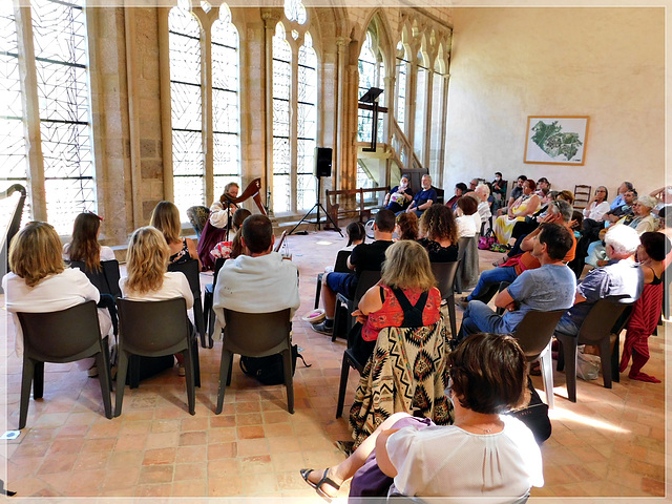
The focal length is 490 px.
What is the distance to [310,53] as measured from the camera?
34.8 feet

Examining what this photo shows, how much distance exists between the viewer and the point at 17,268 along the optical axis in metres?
2.79

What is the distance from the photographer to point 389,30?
12.1 metres

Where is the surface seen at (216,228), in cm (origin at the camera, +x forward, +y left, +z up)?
(637, 154, 31)

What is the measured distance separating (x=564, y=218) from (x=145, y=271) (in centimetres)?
410

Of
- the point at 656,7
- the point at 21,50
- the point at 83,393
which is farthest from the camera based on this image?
the point at 656,7

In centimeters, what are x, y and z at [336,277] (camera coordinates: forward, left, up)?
(427, 0, -22)

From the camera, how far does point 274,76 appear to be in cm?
986

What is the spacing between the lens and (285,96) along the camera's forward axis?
10.1 m

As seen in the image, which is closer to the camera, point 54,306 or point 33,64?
point 54,306

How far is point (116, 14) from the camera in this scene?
6.75 m

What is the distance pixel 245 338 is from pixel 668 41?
12.7 metres

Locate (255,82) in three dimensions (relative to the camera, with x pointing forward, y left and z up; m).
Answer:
(9.11, 1.48, 3.13)

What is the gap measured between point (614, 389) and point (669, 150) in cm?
1000

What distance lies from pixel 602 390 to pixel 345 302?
205cm

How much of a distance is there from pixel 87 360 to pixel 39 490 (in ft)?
4.23

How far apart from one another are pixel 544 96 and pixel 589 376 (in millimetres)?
10986

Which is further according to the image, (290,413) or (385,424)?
(290,413)

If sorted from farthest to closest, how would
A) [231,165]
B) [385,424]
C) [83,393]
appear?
[231,165], [83,393], [385,424]

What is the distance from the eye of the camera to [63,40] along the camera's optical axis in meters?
6.59

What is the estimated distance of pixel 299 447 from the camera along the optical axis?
2.77 meters

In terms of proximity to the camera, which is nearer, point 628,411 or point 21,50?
point 628,411

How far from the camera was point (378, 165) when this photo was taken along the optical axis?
13.1 meters
